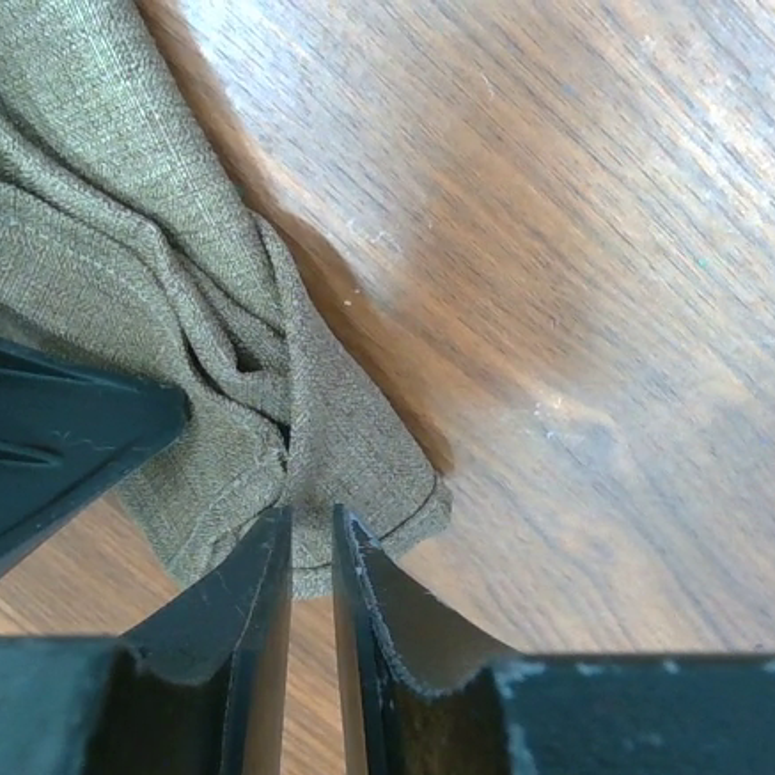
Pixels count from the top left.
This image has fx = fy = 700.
- How far in front of the end effector tip, along its axis, is the cloth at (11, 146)?
1: 6.1 cm
2: 3.4 cm
- 1
- Q: lateral offset of the cloth from the end effector's fingertips.
1: 6.4 cm to the right
2: 6.4 cm to the left
- 2
